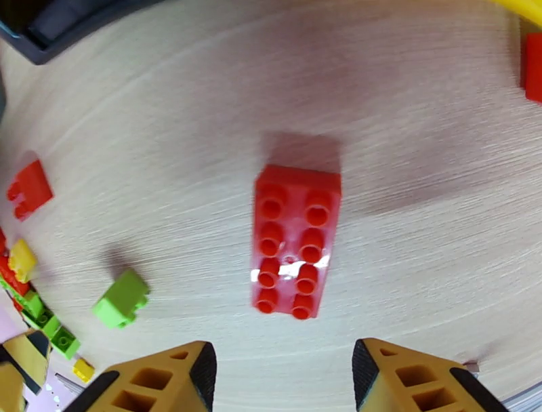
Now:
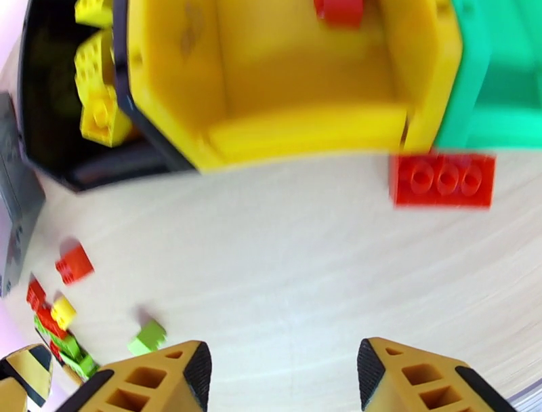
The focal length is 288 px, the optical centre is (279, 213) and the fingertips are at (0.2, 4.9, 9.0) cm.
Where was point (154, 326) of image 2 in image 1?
[132, 278]
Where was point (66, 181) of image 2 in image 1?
[26, 38]
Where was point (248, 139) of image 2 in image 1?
out of view
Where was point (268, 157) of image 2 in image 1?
out of view
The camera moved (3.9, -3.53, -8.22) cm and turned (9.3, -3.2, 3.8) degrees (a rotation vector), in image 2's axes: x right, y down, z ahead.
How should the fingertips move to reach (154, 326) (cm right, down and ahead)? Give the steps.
Same point in image 1: (132, 278)
Lens distortion: too large to triangulate
Estimated depth ≈ 24.0 cm
Right of the camera ≈ -12.0 cm
Down from the camera ≈ 10.9 cm
From the fingertips = (right, down, depth) - fingertips = (-12.0, 10.9, 24.0) - (0.2, 4.9, 9.0) = (-12.2, 6.0, 15.0) cm
If I closed now, would that point be between the fingertips? no
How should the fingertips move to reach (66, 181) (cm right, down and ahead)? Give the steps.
Same point in image 1: (26, 38)
Lens distortion: too large to triangulate
Estimated depth ≈ 15.9 cm
Right of the camera ≈ -15.3 cm
Down from the camera ≈ -2.3 cm
From the fingertips = (right, down, depth) - fingertips = (-15.3, -2.3, 15.9) - (0.2, 4.9, 9.0) = (-15.5, -7.2, 6.9) cm
If I closed now, would that point be between the fingertips? no
